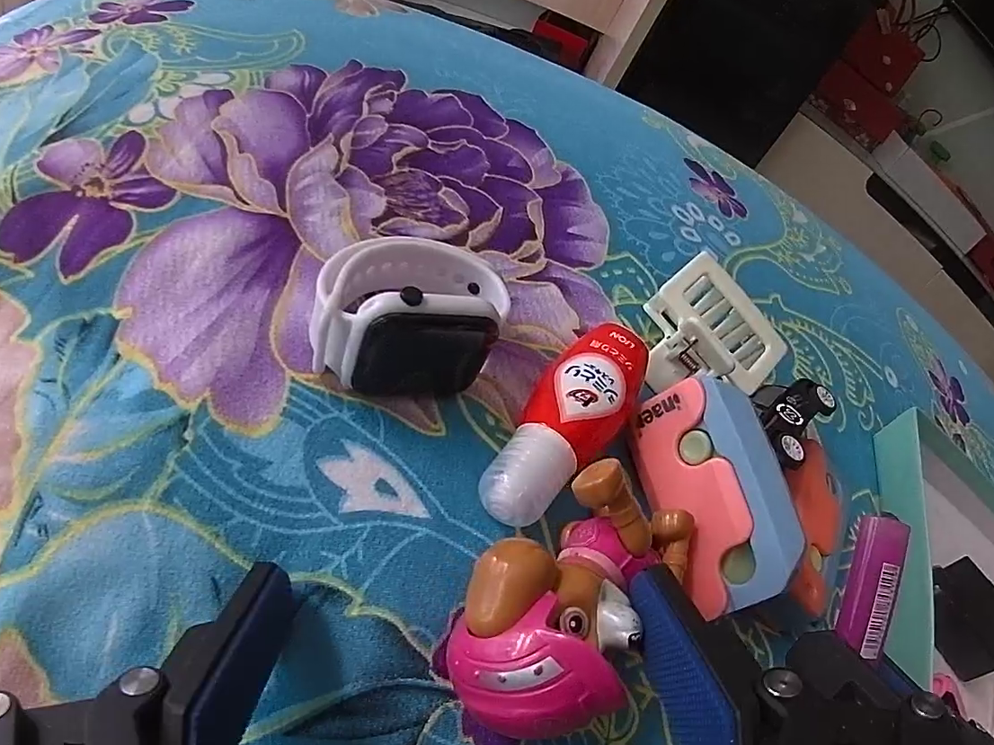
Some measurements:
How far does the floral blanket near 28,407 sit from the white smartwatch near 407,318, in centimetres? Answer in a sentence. The 3D distance between the white smartwatch near 407,318 and the floral blanket near 28,407 comes to 10.5 centimetres.
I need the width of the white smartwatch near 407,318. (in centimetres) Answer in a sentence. The width across the white smartwatch near 407,318 works out to 4.8 centimetres.
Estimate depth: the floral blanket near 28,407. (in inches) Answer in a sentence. In this image, the depth of the floral blanket near 28,407 is roughly 4.5 inches.
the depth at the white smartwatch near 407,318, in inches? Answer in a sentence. Along the camera's viewing axis, the white smartwatch near 407,318 is 5.1 inches out.
